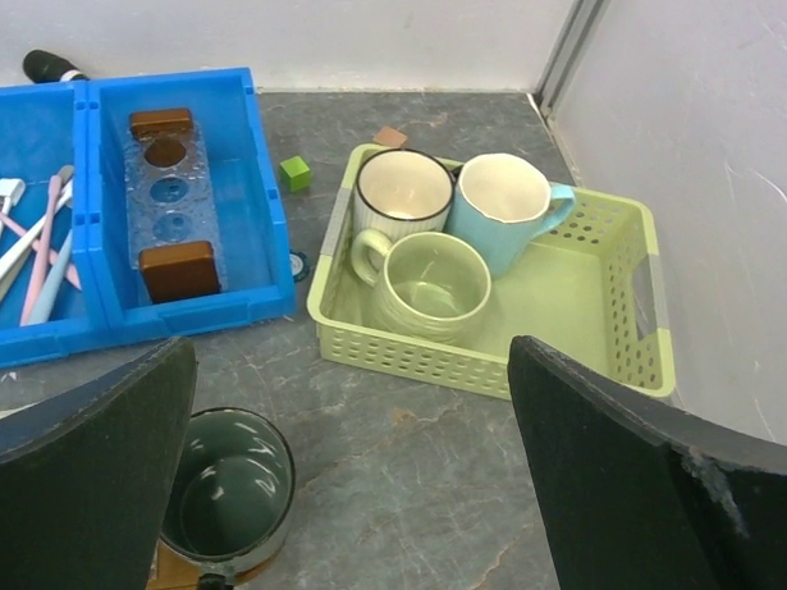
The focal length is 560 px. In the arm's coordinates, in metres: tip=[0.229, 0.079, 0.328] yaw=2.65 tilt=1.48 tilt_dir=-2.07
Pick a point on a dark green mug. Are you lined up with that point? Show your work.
Dark green mug: at (233, 488)
Spot straight below the gripper: (318, 545)
Error right in the picture ≈ -0.065 m
Error up in the picture ≈ 0.033 m
Picture right, in the arm's axes = (cos(yaw), sin(yaw)) = (cos(2.65), sin(2.65)) = (-0.882, 0.472)
Picture up, in the arm's axes = (-sin(yaw), cos(yaw)) = (-0.472, -0.882)
Move = error right × picture right + error up × picture up = -0.065 × (-0.882, 0.472) + 0.033 × (-0.472, -0.882) = (0.042, -0.060) m
New position = tip + move = (0.229, 0.079) + (0.042, -0.060) = (0.271, 0.019) m
Length of the move = √(0.042² + (-0.060)²) = 0.073 m
Lined up (within 0.02 m)? 0.073 ≥ 0.02, so no
